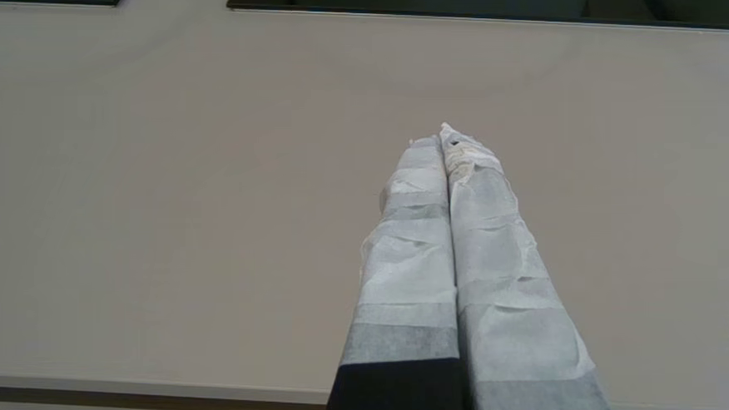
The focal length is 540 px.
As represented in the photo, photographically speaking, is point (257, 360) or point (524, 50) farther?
point (524, 50)

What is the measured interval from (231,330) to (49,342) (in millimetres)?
79

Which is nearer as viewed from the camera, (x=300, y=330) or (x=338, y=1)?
(x=300, y=330)

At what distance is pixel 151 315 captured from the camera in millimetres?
248

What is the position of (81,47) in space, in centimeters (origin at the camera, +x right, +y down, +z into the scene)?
(-19.0, -10.6, 36.7)

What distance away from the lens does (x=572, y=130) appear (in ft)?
0.98

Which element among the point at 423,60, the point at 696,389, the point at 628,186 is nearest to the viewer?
the point at 696,389

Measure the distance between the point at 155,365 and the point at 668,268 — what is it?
23.5cm

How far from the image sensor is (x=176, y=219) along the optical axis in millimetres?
279

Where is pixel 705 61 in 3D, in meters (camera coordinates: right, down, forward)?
(0.222, -0.094, 0.328)

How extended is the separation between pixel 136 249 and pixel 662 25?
1.174ft

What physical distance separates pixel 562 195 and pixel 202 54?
244mm

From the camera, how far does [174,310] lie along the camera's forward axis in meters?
0.25

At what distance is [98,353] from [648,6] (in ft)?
1.31

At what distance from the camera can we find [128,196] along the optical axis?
290 mm

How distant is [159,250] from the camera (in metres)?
0.27

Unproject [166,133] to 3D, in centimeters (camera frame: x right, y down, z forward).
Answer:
(-11.4, -4.2, 31.5)

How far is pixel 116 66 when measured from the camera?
0.35m

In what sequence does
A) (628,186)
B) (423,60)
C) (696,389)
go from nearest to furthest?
(696,389), (628,186), (423,60)

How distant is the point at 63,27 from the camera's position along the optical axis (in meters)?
0.38

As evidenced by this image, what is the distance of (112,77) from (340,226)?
0.19 metres

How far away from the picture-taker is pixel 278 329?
240 millimetres

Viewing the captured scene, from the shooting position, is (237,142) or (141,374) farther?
(237,142)
